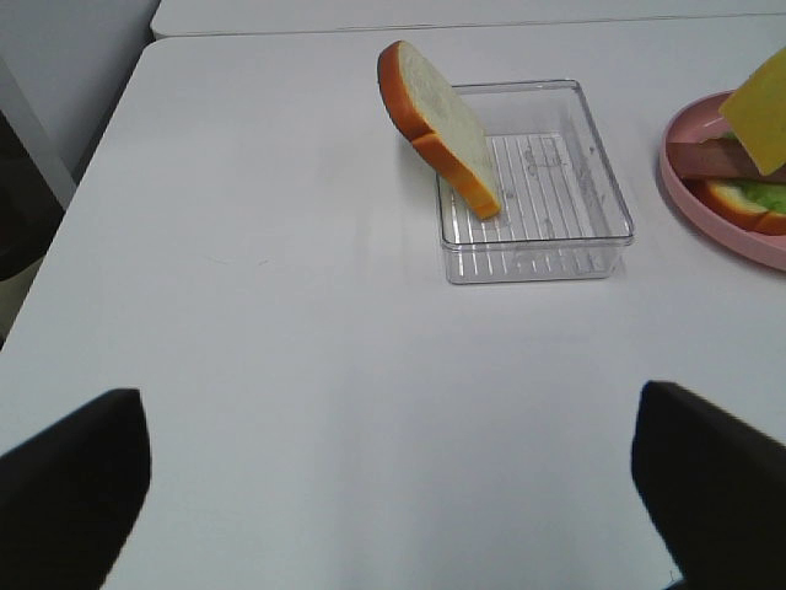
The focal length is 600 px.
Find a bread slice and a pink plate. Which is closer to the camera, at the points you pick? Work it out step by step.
Bread slice: pixel (424, 105), depth ≈ 43.5 cm
Pink plate: pixel (696, 123), depth ≈ 54.4 cm
Depths: 43.5 < 54.4
Closer: bread slice
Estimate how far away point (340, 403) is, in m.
0.39
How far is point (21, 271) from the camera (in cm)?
85.1
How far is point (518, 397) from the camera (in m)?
0.39
